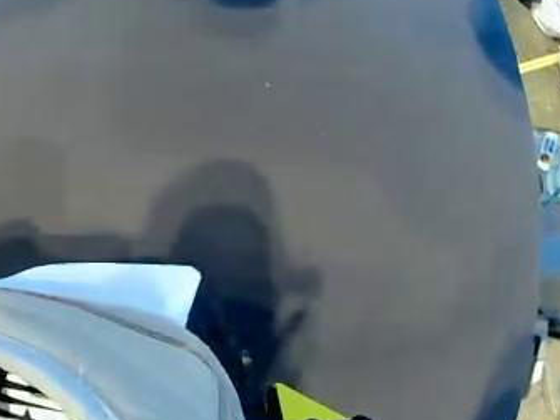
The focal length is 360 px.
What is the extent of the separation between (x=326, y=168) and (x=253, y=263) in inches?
3.66

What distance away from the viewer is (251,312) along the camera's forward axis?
0.253m

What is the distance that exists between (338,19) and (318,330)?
0.273m

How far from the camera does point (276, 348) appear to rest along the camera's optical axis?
254 millimetres

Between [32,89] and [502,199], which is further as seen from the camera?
[502,199]

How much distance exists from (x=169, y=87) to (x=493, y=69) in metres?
0.339

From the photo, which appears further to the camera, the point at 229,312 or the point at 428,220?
the point at 428,220

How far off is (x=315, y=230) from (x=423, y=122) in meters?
0.143

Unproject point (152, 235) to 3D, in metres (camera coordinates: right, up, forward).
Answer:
(-0.093, -0.017, 0.247)

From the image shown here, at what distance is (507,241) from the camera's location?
30.2 cm

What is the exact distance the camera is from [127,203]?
0.806 feet

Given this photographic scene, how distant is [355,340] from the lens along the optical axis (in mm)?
265

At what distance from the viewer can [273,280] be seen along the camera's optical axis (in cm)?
25.9

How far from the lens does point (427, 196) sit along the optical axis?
0.288 m

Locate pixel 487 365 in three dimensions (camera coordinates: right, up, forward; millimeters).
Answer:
(213, -147, 286)

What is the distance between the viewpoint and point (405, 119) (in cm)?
29.2
